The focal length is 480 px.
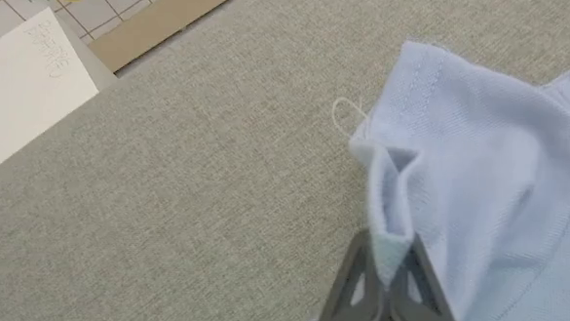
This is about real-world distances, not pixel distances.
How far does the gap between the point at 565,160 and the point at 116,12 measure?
0.669m

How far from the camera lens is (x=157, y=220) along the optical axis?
0.649 feet

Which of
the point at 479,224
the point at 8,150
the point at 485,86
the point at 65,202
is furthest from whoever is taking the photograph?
the point at 8,150

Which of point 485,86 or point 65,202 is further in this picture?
point 65,202

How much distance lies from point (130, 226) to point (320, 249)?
81 millimetres

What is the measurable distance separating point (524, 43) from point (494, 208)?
0.271 ft

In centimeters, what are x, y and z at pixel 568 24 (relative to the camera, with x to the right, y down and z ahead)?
(11.8, -5.8, 18.6)

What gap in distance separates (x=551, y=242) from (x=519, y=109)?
0.050 meters

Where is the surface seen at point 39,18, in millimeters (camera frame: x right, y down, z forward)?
(-299, -173, 657)

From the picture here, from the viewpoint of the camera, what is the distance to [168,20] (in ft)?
2.475

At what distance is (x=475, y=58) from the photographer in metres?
0.190

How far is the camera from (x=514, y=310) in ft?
0.452

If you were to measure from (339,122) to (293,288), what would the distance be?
70 millimetres

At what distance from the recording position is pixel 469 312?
0.454 feet

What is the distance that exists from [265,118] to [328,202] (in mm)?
51

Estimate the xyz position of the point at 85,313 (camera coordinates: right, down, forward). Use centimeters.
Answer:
(-7.5, 5.8, 18.7)

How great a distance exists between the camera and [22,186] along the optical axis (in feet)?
0.769

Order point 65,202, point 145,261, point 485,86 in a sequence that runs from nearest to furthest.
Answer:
point 485,86, point 145,261, point 65,202

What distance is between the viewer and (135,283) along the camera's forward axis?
7.33 inches

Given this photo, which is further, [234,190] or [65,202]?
[65,202]

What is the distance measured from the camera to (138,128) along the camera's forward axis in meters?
0.229

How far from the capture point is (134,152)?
0.727ft

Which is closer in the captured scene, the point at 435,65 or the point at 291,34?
the point at 435,65
